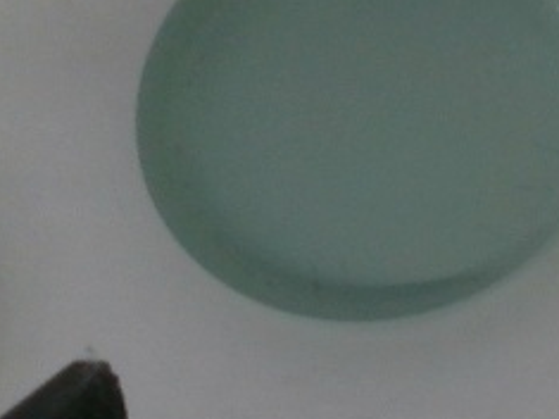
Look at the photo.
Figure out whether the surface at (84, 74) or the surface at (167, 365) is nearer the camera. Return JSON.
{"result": "surface at (167, 365)"}

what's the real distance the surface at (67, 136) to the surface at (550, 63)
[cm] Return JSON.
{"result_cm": 20}

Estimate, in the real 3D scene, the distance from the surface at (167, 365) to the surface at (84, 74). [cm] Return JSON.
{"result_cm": 14}

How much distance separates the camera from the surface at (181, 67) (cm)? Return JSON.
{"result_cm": 44}

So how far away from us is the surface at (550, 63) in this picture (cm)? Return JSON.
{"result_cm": 41}

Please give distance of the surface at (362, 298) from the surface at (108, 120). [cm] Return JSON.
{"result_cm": 14}

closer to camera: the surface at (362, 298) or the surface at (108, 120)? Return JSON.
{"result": "surface at (362, 298)"}

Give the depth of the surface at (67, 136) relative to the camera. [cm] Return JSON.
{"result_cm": 45}

